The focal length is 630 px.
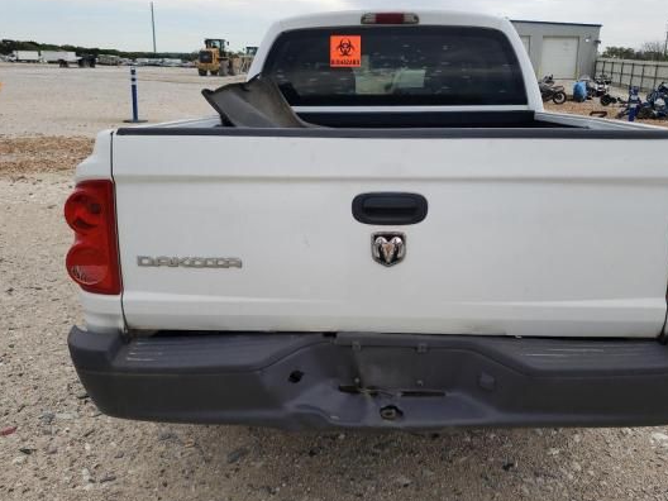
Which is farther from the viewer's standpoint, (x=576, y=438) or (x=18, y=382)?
(x=18, y=382)

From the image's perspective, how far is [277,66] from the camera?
163 inches

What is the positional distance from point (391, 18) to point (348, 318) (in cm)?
237

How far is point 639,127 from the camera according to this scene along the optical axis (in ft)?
7.80

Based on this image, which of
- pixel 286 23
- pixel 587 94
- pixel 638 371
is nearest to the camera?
pixel 638 371

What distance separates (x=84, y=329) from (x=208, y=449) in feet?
3.51

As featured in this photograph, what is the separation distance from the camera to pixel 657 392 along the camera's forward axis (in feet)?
6.94

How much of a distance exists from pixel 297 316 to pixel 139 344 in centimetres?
59

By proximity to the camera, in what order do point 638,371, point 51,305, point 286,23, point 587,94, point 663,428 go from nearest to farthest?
point 638,371 → point 663,428 → point 286,23 → point 51,305 → point 587,94

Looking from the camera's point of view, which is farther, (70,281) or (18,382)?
(70,281)

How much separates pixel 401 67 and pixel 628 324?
2.46 meters

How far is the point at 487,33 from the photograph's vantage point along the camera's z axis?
393 cm

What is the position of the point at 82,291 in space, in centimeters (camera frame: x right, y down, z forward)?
(-92, 15, 235)

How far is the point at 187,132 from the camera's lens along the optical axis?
7.09 feet

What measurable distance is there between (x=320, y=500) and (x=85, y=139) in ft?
41.3

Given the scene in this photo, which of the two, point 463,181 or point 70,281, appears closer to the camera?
point 463,181

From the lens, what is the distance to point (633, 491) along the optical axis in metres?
2.77

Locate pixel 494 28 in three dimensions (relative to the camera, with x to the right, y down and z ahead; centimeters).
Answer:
(101, -141, 393)

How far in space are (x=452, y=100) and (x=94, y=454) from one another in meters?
2.92

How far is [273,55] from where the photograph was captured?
4113 mm

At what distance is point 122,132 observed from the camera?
2.21 meters

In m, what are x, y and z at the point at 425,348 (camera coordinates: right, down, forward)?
(0.32, 0.34, 2.18)

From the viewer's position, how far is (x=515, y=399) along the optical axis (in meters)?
2.14
